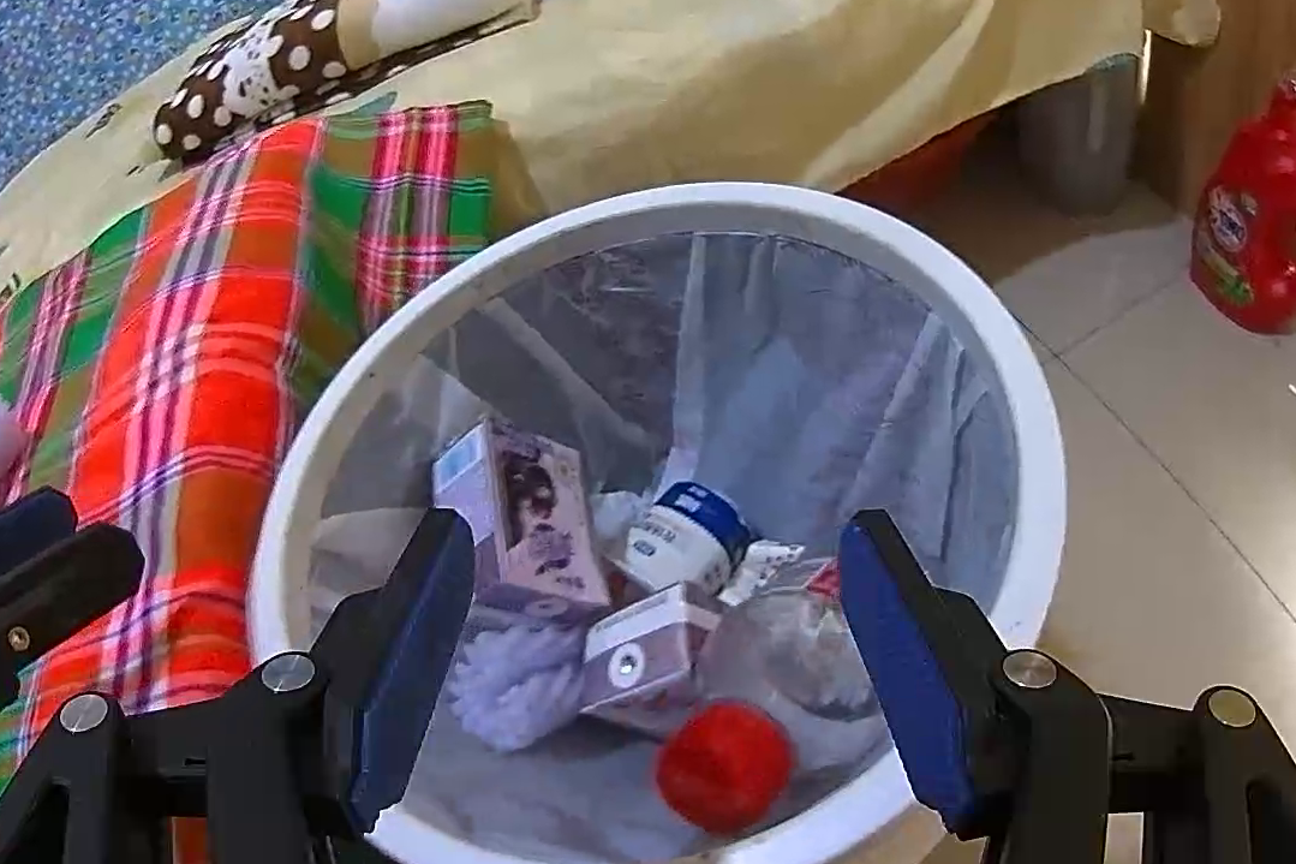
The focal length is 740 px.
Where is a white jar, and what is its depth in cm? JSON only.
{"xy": [685, 537], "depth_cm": 30.2}
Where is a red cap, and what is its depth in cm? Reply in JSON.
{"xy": [723, 766], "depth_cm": 14.7}
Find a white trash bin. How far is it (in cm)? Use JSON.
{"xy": [1015, 387], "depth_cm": 17.6}
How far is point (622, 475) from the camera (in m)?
0.359
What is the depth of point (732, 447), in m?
0.328
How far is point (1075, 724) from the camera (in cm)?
6.3
